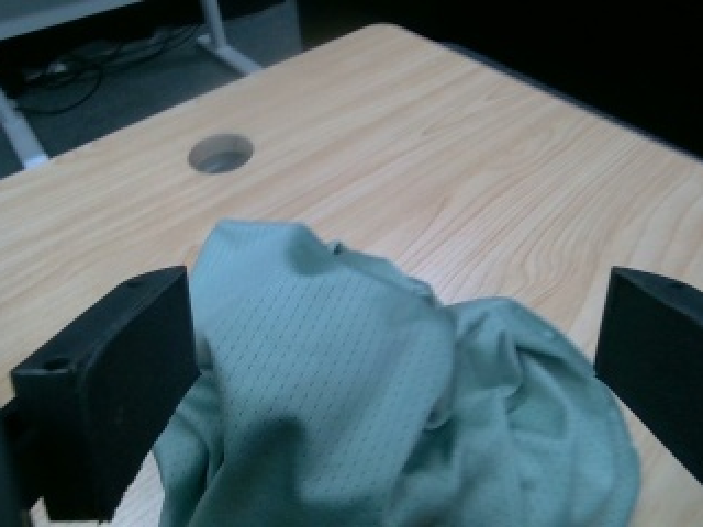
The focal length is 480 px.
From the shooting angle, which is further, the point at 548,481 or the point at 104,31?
the point at 104,31

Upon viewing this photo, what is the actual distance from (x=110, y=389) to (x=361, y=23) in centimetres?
128.8

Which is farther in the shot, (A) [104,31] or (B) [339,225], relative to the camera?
(A) [104,31]

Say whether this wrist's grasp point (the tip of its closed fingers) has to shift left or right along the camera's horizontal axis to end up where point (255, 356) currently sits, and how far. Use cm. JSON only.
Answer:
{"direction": "left", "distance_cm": 3.4}

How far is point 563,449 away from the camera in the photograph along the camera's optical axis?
0.152 metres

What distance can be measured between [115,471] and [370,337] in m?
0.073

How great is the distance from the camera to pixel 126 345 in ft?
0.231

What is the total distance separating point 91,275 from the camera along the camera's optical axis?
0.287 metres

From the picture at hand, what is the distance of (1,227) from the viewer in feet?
1.036

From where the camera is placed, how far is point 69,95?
1.648m

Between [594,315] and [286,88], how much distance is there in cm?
31.2

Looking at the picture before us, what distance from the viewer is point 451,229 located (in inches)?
12.11

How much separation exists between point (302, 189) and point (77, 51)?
6.558 feet

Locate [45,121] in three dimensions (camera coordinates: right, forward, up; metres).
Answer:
(-1.004, 1.543, 0.464)

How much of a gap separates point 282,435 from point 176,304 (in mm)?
46

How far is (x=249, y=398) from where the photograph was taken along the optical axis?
0.118m

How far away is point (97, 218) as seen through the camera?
0.320m

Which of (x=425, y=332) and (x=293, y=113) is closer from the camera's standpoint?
(x=425, y=332)

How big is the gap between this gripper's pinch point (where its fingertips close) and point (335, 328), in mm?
22

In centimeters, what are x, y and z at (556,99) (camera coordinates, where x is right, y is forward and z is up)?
(17.4, 40.3, 13.9)

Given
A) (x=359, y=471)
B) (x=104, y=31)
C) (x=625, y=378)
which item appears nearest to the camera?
(x=625, y=378)

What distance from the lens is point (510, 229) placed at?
306 millimetres

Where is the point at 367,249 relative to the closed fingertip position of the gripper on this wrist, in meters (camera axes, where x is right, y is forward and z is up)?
(0.002, 0.184, 0.016)

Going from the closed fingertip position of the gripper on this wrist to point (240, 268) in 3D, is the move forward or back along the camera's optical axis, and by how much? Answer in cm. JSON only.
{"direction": "forward", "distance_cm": 4.2}

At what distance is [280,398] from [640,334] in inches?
3.12

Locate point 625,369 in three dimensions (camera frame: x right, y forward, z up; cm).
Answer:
(5.1, 9.0, -2.0)

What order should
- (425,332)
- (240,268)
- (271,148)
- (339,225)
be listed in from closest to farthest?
(425,332), (240,268), (339,225), (271,148)
